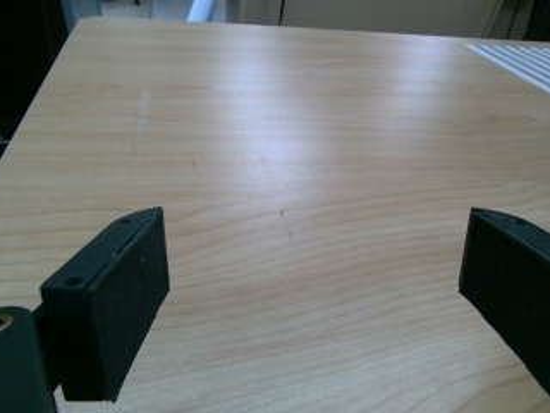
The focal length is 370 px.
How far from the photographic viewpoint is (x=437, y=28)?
1.699 m

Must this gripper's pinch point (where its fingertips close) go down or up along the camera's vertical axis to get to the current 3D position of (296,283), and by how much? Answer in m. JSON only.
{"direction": "down", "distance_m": 0.027}

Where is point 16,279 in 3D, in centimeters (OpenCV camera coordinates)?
(-10.6, 3.0, 15.4)

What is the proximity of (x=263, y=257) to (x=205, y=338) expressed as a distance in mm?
48

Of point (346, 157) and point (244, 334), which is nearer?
point (244, 334)

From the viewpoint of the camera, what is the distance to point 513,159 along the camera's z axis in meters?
0.276

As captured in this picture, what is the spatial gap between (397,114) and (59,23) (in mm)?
1217

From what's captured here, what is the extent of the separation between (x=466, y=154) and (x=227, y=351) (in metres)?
0.230

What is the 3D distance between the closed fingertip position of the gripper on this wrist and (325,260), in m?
0.070

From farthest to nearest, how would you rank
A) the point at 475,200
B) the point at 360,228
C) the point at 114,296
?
the point at 475,200 → the point at 360,228 → the point at 114,296

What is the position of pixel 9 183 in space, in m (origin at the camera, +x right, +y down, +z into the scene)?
(-0.140, -0.012, 0.198)

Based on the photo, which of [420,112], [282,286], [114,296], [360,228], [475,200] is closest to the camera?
[114,296]

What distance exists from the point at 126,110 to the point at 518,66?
471 millimetres

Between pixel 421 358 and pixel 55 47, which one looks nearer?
pixel 421 358

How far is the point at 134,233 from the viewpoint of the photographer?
8.4cm

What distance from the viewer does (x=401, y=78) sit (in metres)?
0.381

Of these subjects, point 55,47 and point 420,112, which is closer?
point 420,112

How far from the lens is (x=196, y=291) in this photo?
0.159 m

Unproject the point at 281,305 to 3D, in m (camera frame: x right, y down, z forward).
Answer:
(0.003, 0.042, 0.158)

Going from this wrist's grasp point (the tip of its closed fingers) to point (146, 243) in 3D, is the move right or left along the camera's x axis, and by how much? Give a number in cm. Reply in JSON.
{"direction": "left", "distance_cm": 4.1}

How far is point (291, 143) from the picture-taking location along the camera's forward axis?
10.20 inches

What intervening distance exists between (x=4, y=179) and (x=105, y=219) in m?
0.065

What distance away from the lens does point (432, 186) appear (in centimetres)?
23.7

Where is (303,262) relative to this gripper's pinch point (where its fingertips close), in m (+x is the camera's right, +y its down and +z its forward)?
(0.002, 0.019, 0.064)

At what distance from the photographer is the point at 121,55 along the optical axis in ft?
1.128

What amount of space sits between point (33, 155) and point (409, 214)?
22.1 centimetres

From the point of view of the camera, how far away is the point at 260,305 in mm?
157
